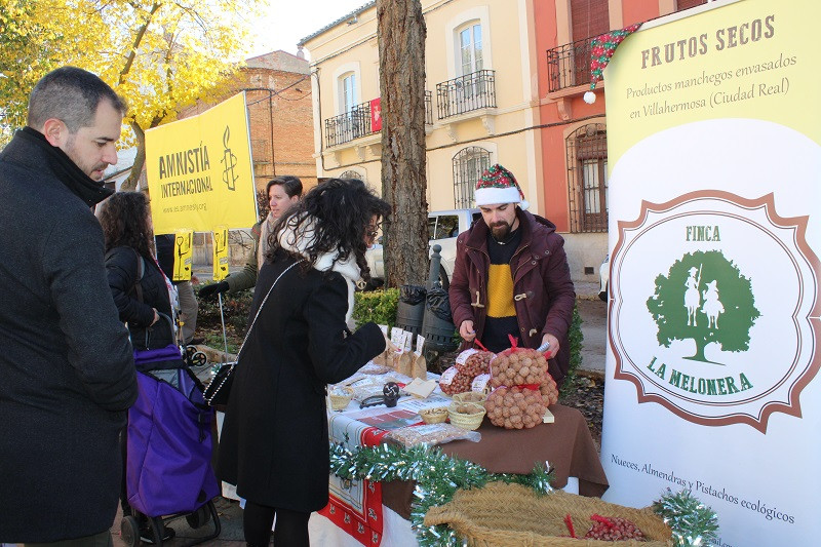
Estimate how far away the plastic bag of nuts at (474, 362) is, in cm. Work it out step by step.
Opposite edges: (455, 362), (490, 362)
Real size: about 15.0 cm
Apparent size = 490 - 455 = 35 px
Focal length: about 640 px
Distance = focal length * real size / apparent size = 640 * 15.0 / 35 = 274.3 cm
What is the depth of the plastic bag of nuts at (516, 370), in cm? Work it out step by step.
Opposite edges: (489, 369), (548, 365)
Real size: about 22.1 cm
Apparent size = sqrt((548 - 489)^2 + (369 - 365)^2) = 59 px
Distance = focal length * real size / apparent size = 640 * 22.1 / 59 = 239.7 cm
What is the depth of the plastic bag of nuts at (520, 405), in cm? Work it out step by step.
Opposite edges: (485, 408), (548, 408)
Real size: about 23.1 cm
Apparent size = 548 - 485 = 63 px
Distance = focal length * real size / apparent size = 640 * 23.1 / 63 = 234.7 cm
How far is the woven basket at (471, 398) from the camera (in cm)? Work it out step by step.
Opposite edges: (452, 396), (485, 398)
Real size: about 13.4 cm
Apparent size = sqrt((485 - 452)^2 + (398 - 396)^2) = 33 px
Distance = focal length * real size / apparent size = 640 * 13.4 / 33 = 259.9 cm
